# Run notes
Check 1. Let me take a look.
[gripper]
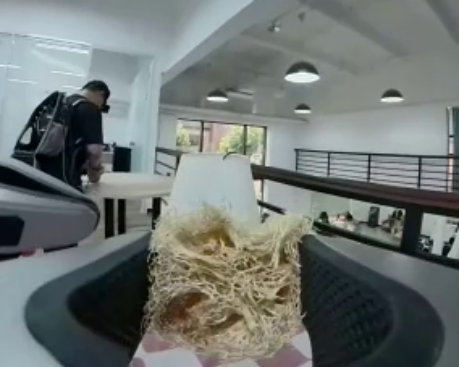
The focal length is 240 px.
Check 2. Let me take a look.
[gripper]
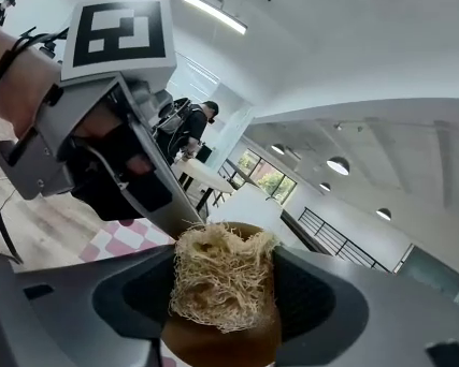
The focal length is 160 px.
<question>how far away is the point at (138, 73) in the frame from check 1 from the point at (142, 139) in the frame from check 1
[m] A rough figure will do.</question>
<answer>About 1.1 m, straight-line.</answer>
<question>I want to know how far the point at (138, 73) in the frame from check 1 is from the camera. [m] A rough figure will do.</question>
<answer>The depth is 3.5 m.</answer>
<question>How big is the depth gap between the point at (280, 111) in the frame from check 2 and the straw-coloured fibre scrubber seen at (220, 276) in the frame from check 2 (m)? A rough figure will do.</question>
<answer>About 2.4 m.</answer>
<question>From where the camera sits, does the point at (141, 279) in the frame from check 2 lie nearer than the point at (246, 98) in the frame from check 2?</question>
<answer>Yes</answer>
